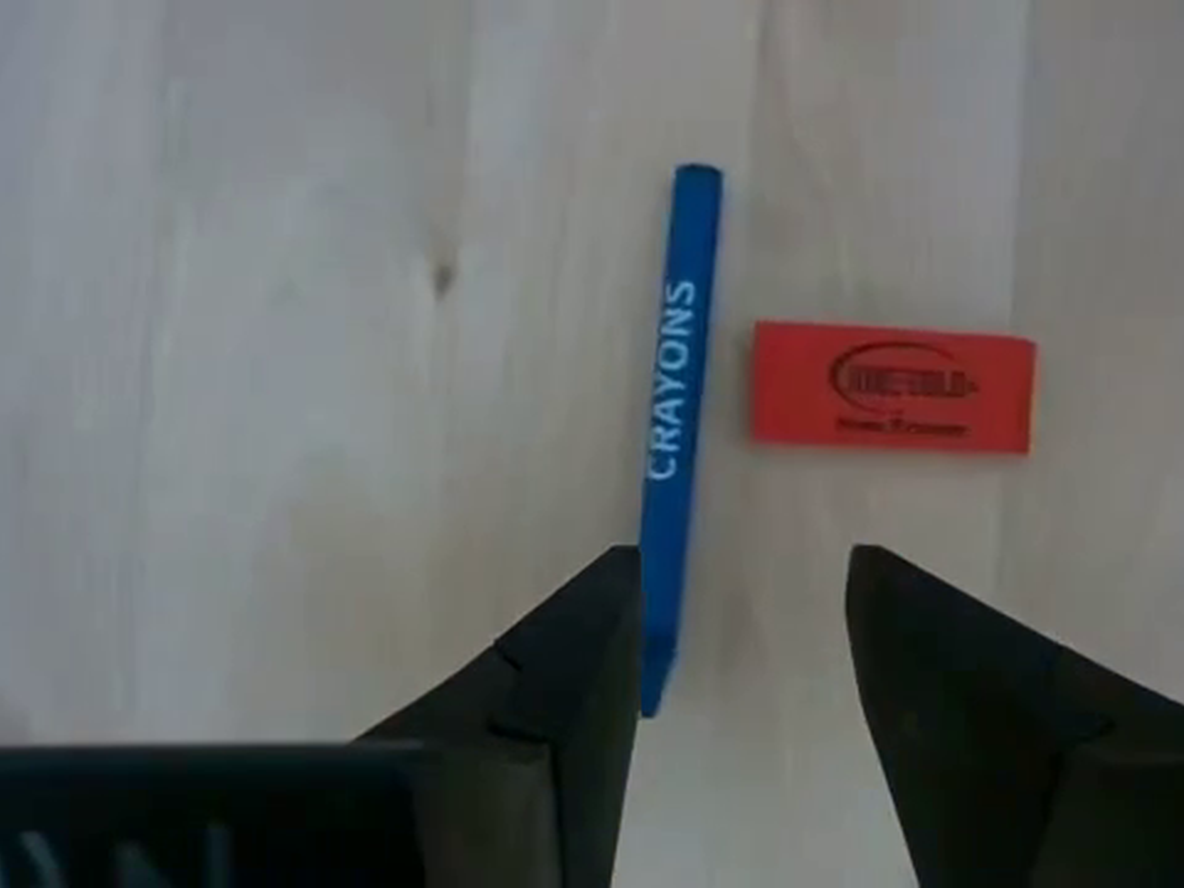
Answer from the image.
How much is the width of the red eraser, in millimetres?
19 mm.
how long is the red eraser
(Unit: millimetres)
47 mm.
